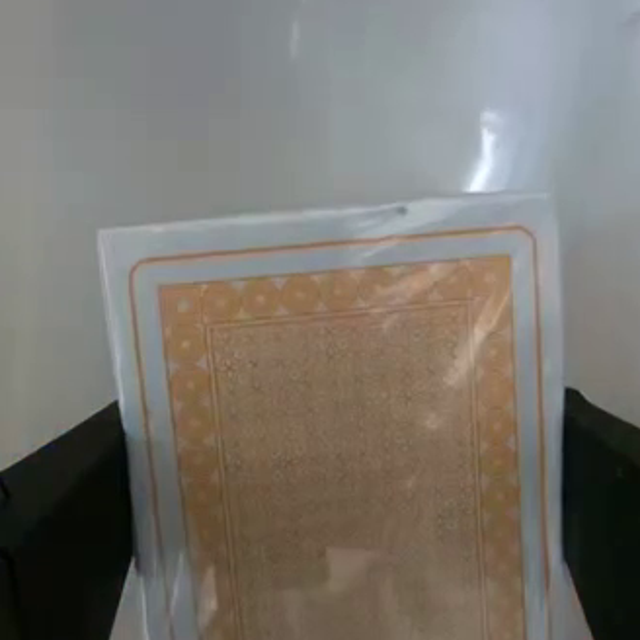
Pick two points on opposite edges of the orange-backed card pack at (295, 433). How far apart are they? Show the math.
True size ≈ 6.3 cm
Opposite edges: (129, 440), (558, 423)
Apparent size = sqrt((558 - 129)^2 + (440 - 423)^2) = 429 px
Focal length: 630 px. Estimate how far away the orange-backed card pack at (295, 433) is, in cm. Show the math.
Depth = focal length * true size / apparent size = 630 * 6.3 / 429 = 9.3 cm
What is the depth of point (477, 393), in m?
0.090
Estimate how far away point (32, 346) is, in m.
0.156
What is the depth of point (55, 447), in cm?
8.4
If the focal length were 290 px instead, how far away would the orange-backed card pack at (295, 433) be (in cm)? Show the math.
Depth = focal length * true size / apparent size = 290 * 6.3 / 429 = 4.3 cm
